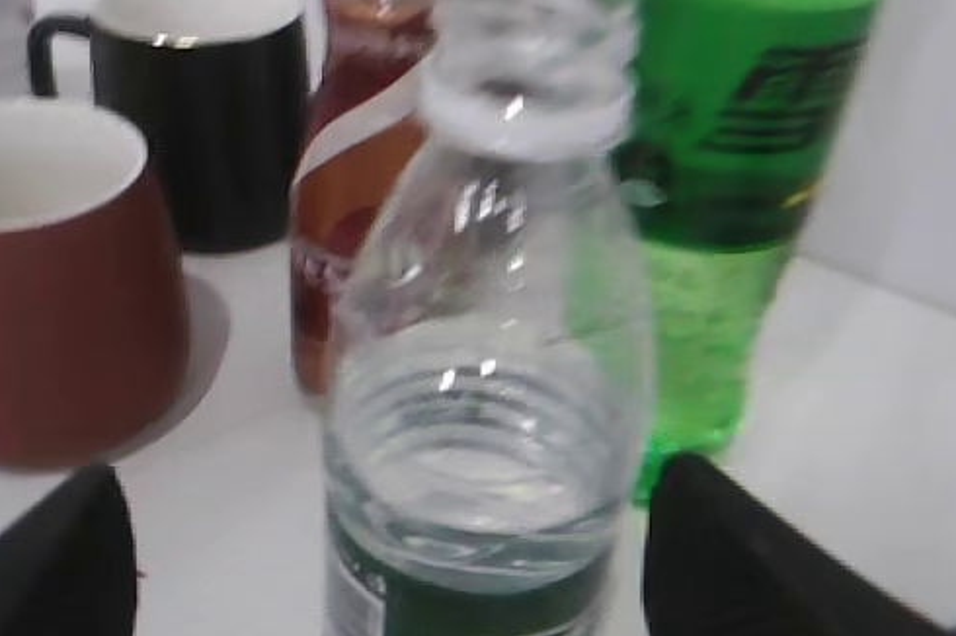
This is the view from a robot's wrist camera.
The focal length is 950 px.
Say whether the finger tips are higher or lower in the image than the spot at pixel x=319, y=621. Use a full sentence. The finger tips are higher in the image.
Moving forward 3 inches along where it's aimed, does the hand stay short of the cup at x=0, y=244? Yes
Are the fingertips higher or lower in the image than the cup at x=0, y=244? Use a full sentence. The fingertips are lower in the image.
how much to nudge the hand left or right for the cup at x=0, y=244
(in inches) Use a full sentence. For the fingers to line up with the cup at x=0, y=244, the hand should shift 3.8 inches to the left.
